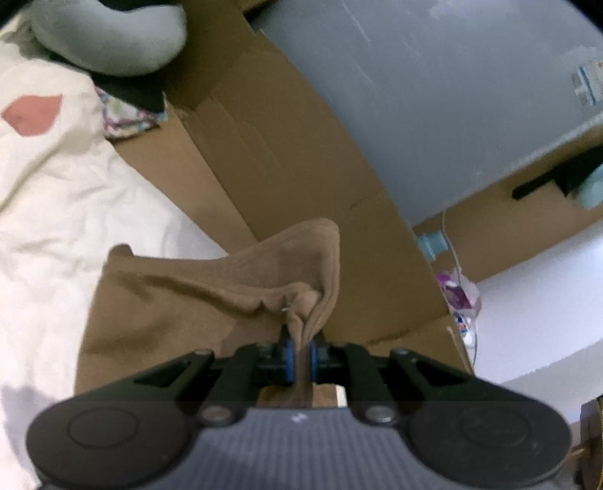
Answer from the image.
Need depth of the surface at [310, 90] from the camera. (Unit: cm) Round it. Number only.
34
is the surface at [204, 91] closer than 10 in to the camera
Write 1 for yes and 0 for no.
0
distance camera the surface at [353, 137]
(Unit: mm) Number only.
398
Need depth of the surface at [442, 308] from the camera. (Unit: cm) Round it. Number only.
41
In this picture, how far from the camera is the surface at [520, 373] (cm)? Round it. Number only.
42
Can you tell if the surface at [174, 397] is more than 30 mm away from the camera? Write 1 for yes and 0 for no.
1
